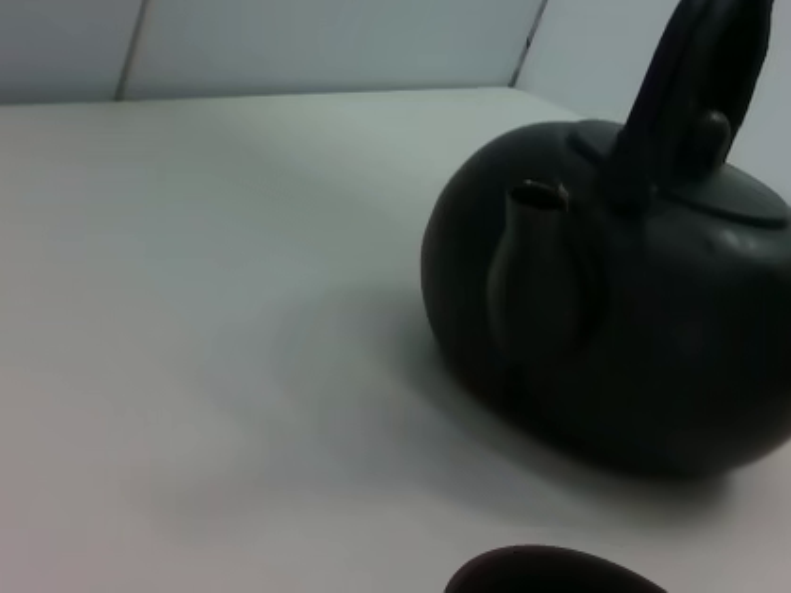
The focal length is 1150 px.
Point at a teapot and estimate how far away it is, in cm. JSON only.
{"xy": [627, 295], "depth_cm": 31.8}
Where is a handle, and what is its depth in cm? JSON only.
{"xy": [695, 93], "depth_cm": 33.2}
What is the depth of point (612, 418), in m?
0.328
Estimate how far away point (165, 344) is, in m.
0.341
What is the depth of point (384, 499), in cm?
30.2
